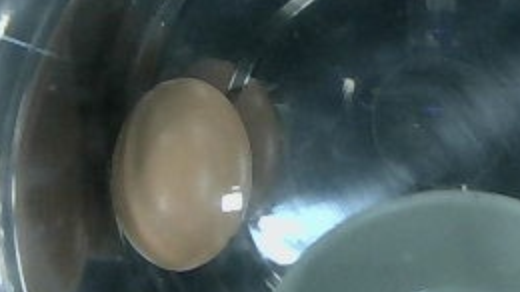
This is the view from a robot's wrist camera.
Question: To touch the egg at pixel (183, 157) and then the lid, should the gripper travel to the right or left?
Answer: Right.

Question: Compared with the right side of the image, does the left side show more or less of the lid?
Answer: Less.

